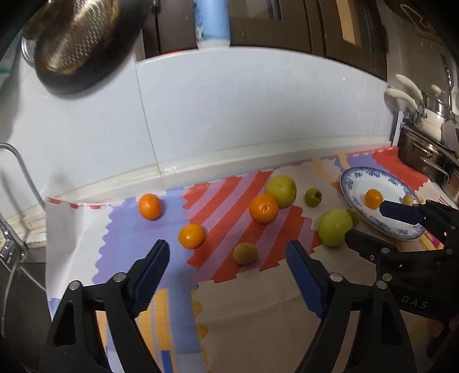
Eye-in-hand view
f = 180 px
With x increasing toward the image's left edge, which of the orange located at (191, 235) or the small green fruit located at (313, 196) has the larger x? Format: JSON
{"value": "the orange"}
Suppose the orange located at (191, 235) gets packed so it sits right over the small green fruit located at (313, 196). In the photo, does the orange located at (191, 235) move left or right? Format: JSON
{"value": "right"}
